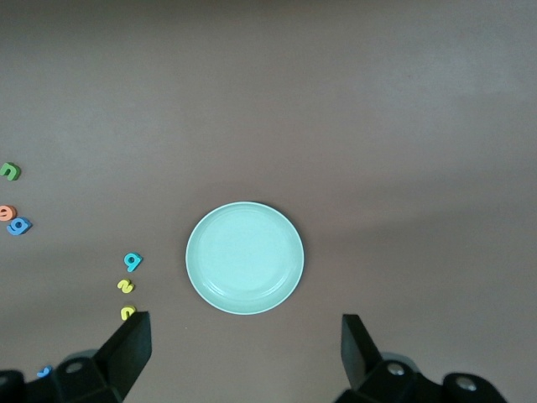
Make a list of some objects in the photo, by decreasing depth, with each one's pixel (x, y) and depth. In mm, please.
blue plastic letter: [132, 260], 568 mm
turquoise plate: [242, 258], 567 mm
blue plastic letter: [18, 226], 553 mm
orange plastic letter: [7, 212], 543 mm

